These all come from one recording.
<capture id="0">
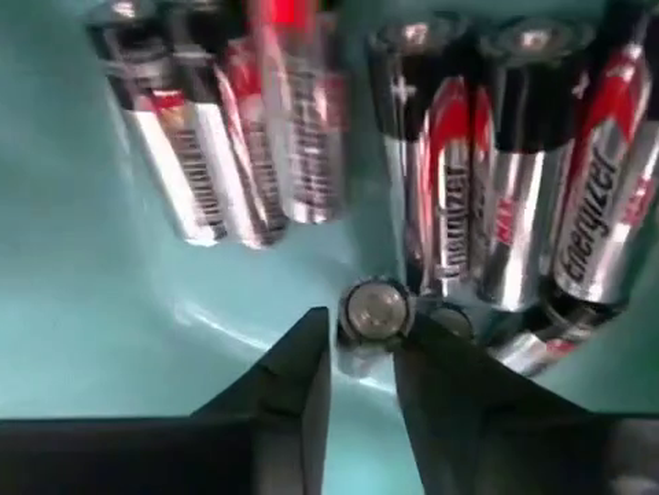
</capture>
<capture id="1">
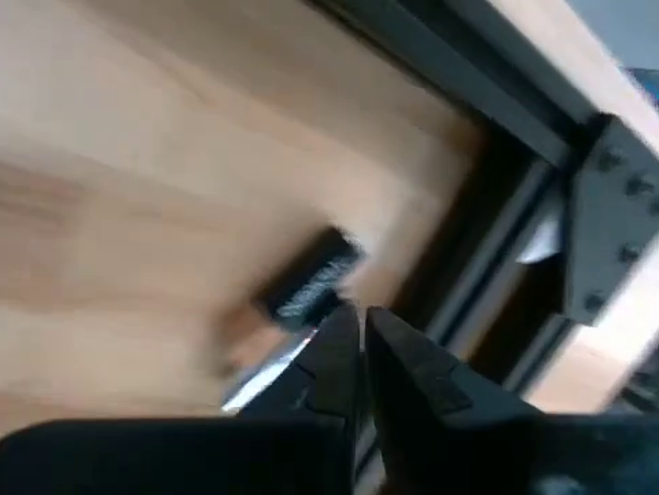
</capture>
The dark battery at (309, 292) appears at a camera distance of 5.1 inches.
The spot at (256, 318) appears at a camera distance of 5.3 inches.
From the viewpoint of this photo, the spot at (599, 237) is 5.9 inches away.
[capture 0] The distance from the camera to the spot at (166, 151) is 3.6 inches.
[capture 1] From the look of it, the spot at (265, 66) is 4.1 inches from the camera.
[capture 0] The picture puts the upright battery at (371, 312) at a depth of 3.6 inches.
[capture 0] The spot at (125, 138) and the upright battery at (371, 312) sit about 2.9 inches from each other.
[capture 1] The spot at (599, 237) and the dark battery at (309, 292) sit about 3.9 inches from each other.
